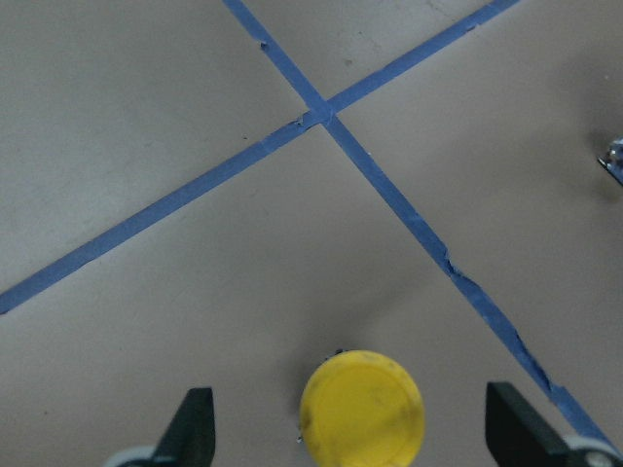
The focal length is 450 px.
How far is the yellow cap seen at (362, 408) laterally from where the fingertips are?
Right by 4 mm.
